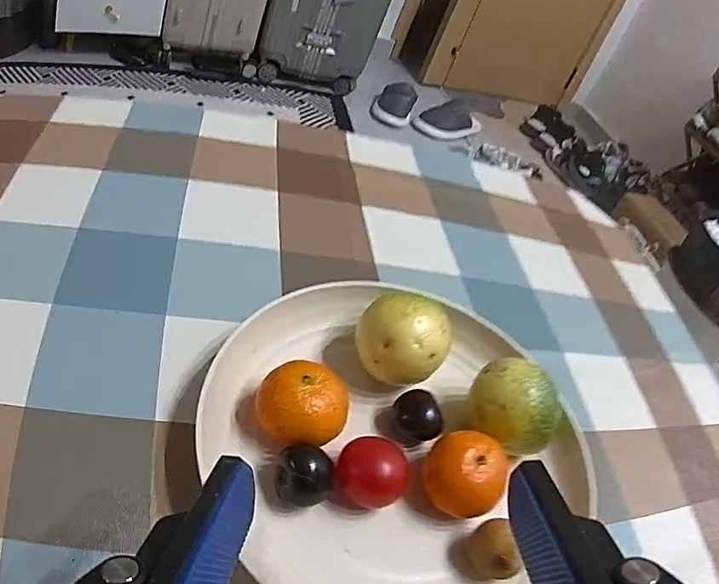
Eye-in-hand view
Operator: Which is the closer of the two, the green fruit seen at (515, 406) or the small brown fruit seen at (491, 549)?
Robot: the small brown fruit
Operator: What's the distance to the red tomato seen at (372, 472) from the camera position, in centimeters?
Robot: 21.0 centimeters
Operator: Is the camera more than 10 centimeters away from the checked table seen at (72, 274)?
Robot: yep
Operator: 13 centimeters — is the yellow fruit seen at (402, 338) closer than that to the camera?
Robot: nope
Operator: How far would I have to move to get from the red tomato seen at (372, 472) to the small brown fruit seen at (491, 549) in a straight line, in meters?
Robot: 0.063 meters
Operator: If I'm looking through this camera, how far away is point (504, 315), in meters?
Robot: 0.362 meters
